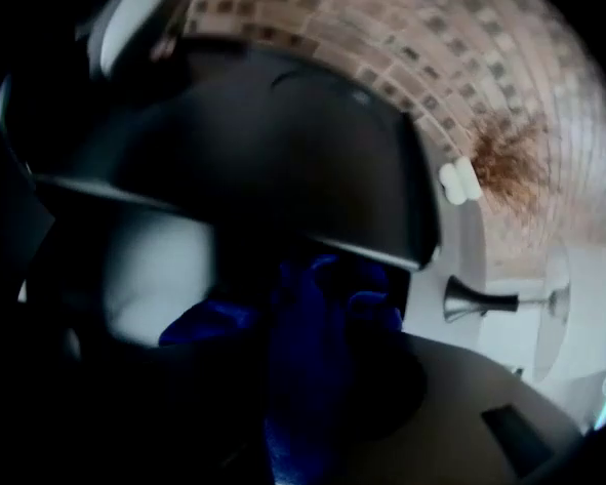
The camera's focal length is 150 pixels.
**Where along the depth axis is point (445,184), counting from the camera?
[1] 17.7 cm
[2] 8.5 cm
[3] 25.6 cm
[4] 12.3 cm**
[3]

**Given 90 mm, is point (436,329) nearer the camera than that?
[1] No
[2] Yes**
[1]

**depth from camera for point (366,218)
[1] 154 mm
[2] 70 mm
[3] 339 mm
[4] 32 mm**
[2]

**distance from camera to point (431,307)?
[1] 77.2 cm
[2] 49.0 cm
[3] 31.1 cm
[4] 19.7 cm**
[4]

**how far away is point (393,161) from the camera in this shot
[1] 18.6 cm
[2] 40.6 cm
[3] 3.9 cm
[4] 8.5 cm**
[4]

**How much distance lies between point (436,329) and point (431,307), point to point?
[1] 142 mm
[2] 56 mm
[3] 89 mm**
[2]

